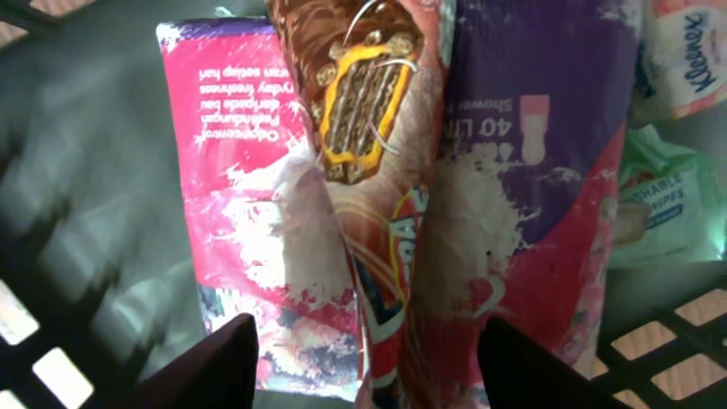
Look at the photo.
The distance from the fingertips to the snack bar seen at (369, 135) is 0.051m.
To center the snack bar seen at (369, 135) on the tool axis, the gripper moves 0.001m right and 0.051m up.
